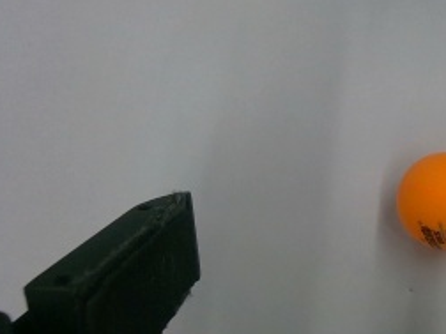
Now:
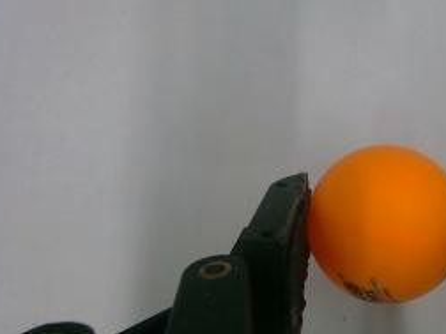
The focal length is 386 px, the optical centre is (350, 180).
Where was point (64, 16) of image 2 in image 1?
[201, 29]
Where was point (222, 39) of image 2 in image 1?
[324, 53]
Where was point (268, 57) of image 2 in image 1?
[360, 69]
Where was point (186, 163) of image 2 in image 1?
[285, 149]
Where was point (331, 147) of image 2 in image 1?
[409, 145]
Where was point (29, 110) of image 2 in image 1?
[165, 99]
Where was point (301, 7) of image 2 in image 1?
[392, 31]
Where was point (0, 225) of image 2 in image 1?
[133, 186]
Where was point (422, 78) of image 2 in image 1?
out of view
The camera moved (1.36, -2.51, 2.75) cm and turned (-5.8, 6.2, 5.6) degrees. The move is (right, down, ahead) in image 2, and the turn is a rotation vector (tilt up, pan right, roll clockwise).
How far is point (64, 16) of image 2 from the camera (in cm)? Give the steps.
In image 1: (201, 29)
Lens distortion: small
Without the rotation = (201, 29) rotated by (5.8, -6.2, -5.6) degrees = (125, -8)
Parallax in x = 125 − 64 = 61 px
Pixels from centre = 125 − 350 = -225 px
Depth = (focal length × move right − pixels from centre × move ahead) ÷ parallax = (386 × 1.36 − (-225) × 2.75) ÷ 61 = (524.96 − (-618.75)) ÷ 61 = 1143.71 ÷ 61 = 18.7 cm
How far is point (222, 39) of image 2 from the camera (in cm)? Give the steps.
In image 1: (324, 53)
Lens distortion: small
Without the rotation = (324, 53) rotated by (5.8, -6.2, -5.6) degrees = (265, 11)
Parallax in x = 265 − 222 = 43 px
Pixels from centre = 265 − 350 = -85 px
Depth = (focal length × move right − pixels from centre × move ahead) ÷ parallax = (386 × 1.36 − (-85) × 2.75) ÷ 43 = (524.96 − (-233.75)) ÷ 43 = 758.71 ÷ 43 = 17.6 cm
